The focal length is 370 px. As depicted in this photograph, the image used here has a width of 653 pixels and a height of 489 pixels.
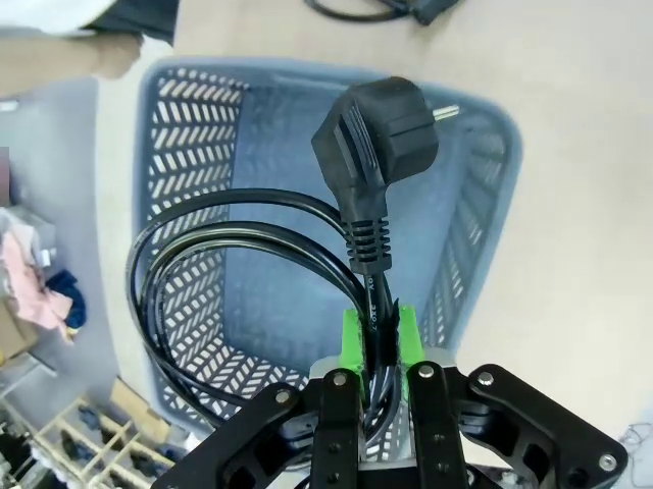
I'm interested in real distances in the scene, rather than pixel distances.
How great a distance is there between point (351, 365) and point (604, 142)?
284 mm

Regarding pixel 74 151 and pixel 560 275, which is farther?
pixel 74 151

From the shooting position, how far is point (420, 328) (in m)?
0.328

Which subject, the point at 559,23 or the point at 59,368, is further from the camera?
the point at 59,368

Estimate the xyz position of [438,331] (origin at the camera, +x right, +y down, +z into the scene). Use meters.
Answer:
(0.075, 0.055, 0.240)

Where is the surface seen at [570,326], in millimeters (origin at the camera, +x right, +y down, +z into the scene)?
(233, 73, 297)

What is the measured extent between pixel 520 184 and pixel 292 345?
10.76 inches

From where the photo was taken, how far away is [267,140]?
0.315m

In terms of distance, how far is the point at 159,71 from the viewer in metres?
0.192

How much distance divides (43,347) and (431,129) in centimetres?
347.6

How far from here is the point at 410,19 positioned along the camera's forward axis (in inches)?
9.91

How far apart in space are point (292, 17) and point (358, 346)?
280mm

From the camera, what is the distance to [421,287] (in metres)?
0.323

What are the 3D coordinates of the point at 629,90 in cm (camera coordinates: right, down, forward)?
(25.3, -13.5, 21.5)

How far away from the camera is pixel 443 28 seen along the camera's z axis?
0.247 m

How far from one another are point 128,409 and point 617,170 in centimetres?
287.3

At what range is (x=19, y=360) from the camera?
2.395 metres

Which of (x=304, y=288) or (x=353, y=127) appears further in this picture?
(x=304, y=288)

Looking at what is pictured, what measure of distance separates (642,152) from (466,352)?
0.254m

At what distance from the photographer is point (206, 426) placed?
299mm

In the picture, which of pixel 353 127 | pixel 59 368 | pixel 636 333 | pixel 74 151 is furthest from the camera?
pixel 59 368

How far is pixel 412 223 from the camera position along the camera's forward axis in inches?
12.05

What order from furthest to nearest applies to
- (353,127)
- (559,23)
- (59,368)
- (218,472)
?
1. (59,368)
2. (559,23)
3. (353,127)
4. (218,472)
